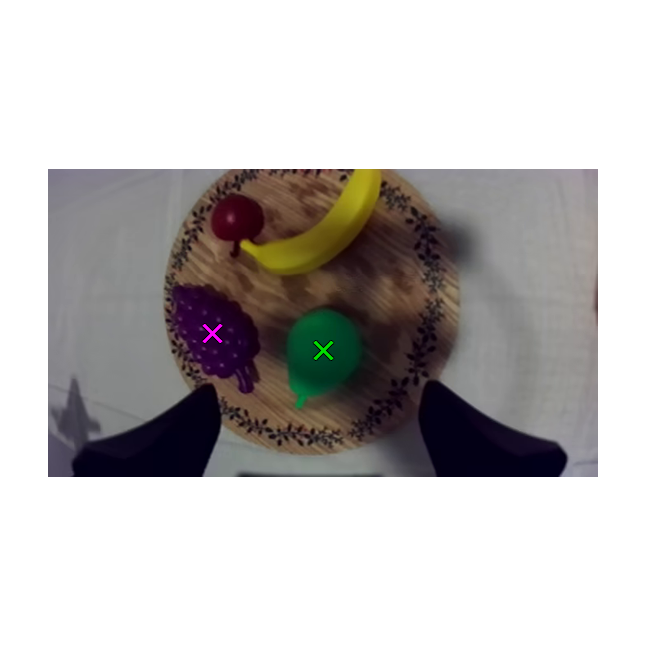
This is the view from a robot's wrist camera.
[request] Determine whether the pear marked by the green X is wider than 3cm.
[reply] Yes.
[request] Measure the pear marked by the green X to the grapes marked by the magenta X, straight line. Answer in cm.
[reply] 10.4cm.
